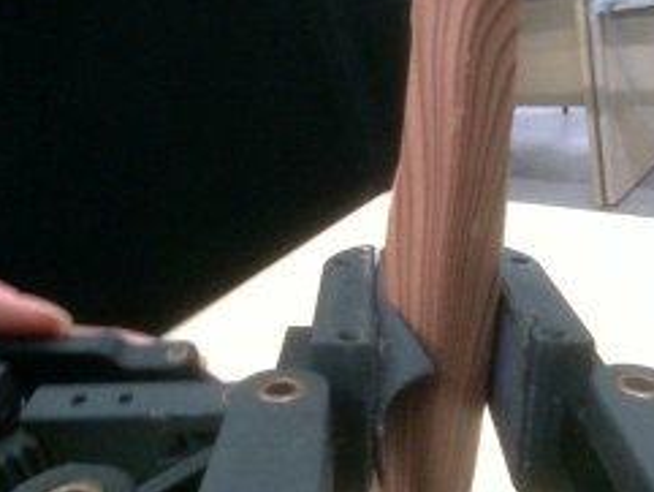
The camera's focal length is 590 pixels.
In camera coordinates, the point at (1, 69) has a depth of 1.053 m.
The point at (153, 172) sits 1.254 m from the camera.
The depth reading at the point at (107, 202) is 1.200 m.
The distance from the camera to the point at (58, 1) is 1.099 m.
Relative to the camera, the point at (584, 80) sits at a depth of 1.735 m.
